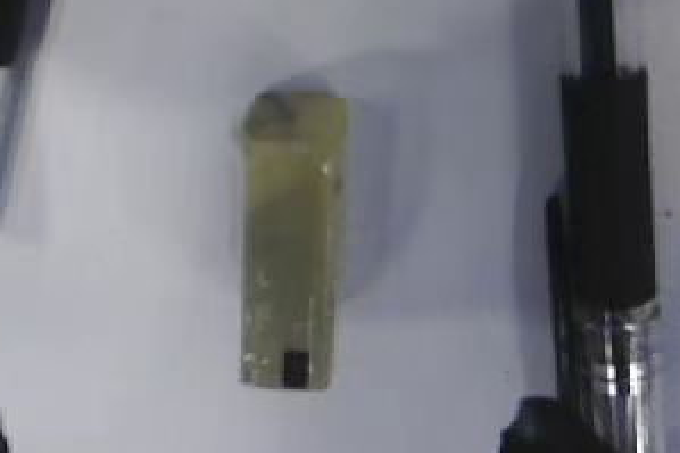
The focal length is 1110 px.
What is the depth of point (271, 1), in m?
0.142
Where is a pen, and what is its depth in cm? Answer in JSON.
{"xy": [601, 219], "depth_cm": 14.0}
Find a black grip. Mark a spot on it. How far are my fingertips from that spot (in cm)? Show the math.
Where the fingertips would meet: pixel (248, 435), depth ≈ 12.1 cm
Black grip: pixel (606, 108), depth ≈ 13.5 cm
Forward = object depth - fingertip depth = 13.5 - 12.1 = 1.4 cm
Right of the fingertips ≈ 4.3 cm
Down from the fingertips ≈ -3.7 cm
Total distance = sqrt(forward^2 + right^2 + down^2) = sqrt(1.4^2 + 4.3^2 + (-3.7)^2) = 5.8 cm
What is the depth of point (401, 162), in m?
0.148
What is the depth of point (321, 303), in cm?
13.4
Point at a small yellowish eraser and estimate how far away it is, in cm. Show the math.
Location: (292, 128)
Edges: (293, 388), (296, 94)
Apparent size = sqrt((296 - 293)^2 + (388 - 94)^2) = 294 px
Physical size ≈ 3.7 cm
Distance from the camera = focal length * physical size / apparent size = 1110 * 3.7 / 294 = 14.0 cm
